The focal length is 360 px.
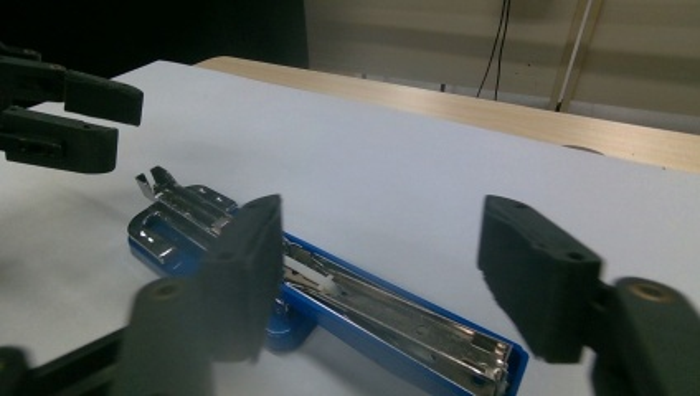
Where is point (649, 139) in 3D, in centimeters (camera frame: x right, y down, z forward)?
(25.2, -4.9, 29.9)

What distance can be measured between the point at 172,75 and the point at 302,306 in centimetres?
43.1

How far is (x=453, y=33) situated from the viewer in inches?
49.95

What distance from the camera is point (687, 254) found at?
0.582ft

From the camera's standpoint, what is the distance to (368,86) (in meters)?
0.44

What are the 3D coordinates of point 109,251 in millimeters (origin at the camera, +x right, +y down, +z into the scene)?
(-145, 33, 215)

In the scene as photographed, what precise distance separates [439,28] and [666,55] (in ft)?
2.21

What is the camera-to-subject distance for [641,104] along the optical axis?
114.1 centimetres

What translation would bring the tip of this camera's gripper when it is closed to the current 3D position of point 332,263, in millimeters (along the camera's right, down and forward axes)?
(-16, 21, 38)

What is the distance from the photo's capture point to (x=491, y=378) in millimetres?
103

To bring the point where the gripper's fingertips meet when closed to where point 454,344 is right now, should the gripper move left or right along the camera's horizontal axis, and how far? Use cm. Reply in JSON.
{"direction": "right", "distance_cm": 2.4}

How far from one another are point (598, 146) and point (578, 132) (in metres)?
0.02

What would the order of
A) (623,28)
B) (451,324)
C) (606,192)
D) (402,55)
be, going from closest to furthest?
1. (451,324)
2. (606,192)
3. (623,28)
4. (402,55)

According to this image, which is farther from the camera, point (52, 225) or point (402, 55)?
point (402, 55)

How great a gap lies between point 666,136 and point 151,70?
0.59 metres

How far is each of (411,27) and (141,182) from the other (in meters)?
1.33

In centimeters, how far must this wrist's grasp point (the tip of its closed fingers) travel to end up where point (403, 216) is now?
10.8

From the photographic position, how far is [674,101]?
1095 mm

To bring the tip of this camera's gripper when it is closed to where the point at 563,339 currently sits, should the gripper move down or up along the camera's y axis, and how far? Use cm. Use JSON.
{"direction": "down", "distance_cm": 1.8}

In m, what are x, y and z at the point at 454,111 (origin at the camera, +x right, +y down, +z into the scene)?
(0.108, -0.088, 0.369)

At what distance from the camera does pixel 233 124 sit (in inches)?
13.29

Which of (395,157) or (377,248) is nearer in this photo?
(377,248)

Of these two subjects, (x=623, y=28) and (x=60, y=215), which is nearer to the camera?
(x=60, y=215)

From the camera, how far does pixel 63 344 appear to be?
0.17 metres

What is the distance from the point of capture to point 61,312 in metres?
0.18

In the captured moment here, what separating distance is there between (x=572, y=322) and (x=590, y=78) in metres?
1.40

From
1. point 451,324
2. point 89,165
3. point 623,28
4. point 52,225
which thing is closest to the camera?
point 451,324
